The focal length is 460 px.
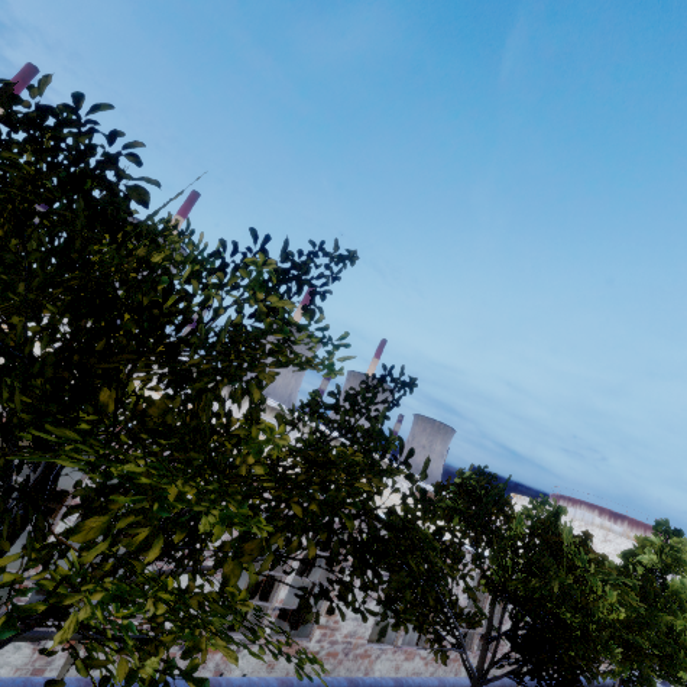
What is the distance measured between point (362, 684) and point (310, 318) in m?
11.8

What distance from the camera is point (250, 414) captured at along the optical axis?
4324 millimetres

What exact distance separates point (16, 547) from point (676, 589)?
2717 centimetres

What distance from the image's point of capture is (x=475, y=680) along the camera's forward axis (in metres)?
11.7

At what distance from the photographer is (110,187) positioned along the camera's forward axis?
3665 mm

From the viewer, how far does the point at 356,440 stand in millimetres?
6373

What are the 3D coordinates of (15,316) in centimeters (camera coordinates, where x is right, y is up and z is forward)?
(-278, 26, 427)

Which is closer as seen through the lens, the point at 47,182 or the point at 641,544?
the point at 47,182

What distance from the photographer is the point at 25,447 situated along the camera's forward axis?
10.6 feet

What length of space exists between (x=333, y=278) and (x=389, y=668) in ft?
54.2

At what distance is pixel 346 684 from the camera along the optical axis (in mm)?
12555

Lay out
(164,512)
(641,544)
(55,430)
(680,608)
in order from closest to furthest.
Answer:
(164,512), (55,430), (680,608), (641,544)

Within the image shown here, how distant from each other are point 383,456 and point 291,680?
9.33 metres

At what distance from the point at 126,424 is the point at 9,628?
1331 mm

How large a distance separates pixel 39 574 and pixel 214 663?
1134cm

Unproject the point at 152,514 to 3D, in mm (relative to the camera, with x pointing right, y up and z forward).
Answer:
(-1229, -1102, 3292)

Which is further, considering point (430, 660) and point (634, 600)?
point (430, 660)

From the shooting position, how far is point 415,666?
18.1m

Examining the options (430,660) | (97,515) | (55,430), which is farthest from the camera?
(430,660)

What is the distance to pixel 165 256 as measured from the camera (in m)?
4.10

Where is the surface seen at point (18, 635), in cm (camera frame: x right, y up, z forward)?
(-312, -281, 510)

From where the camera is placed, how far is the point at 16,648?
32.4 feet

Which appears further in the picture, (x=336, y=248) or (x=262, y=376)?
(x=336, y=248)
